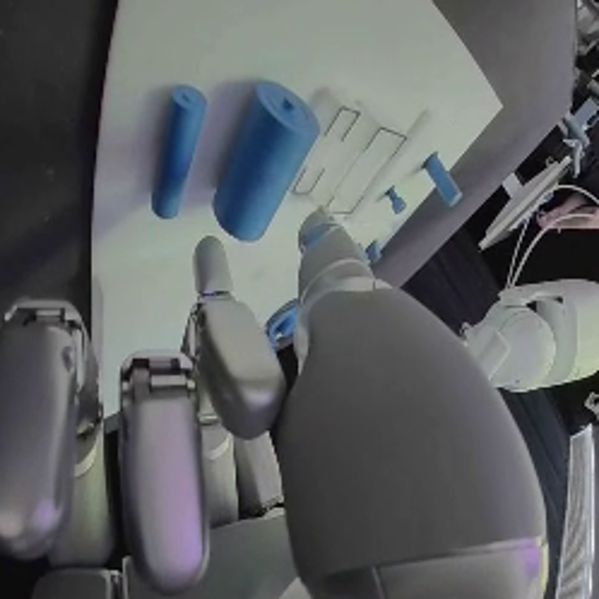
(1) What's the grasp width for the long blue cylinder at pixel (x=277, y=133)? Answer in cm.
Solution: ~3 centimeters
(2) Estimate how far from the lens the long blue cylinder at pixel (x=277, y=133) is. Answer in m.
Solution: ~0.12 meters
